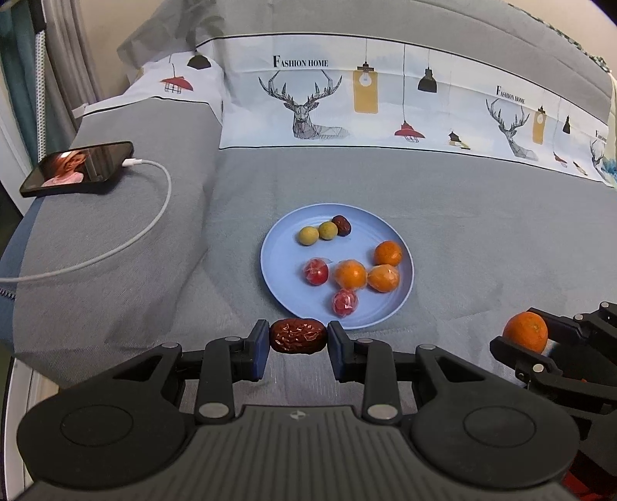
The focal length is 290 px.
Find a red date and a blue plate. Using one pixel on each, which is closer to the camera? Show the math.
Red date: pixel (305, 336), depth ≈ 13.7 cm
Blue plate: pixel (284, 256), depth ≈ 37.9 cm
Compare the depths: 13.7 < 37.9
Closer to the camera: red date
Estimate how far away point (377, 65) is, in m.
0.550
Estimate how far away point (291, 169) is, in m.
0.506
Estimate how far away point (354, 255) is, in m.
0.388
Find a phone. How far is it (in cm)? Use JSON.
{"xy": [88, 169], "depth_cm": 23.7}
